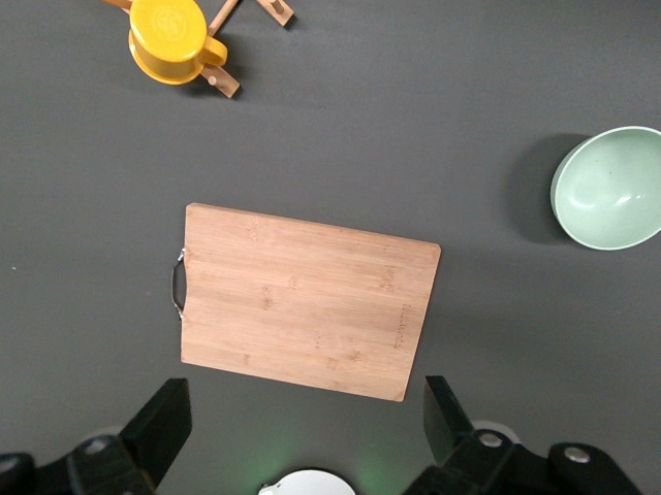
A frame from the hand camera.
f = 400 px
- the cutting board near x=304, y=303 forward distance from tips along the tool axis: 0.375 metres
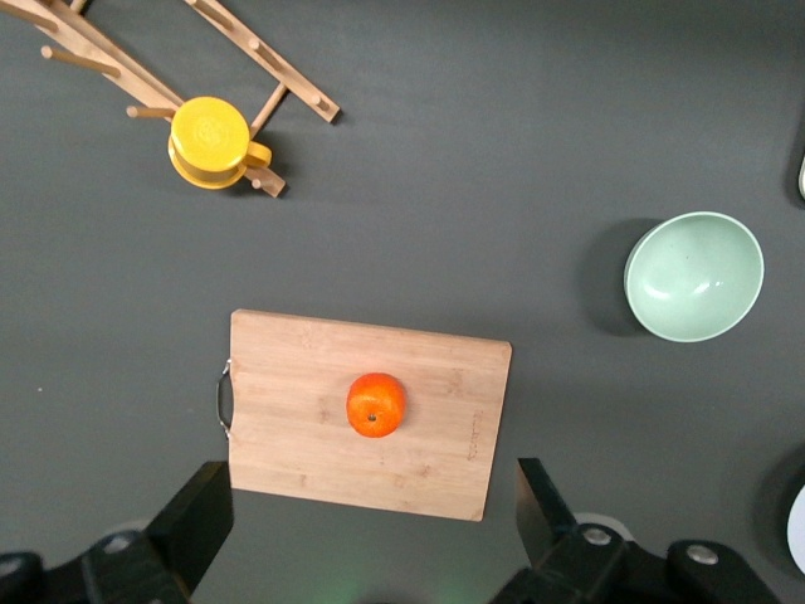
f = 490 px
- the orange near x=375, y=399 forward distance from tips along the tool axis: 0.360 metres
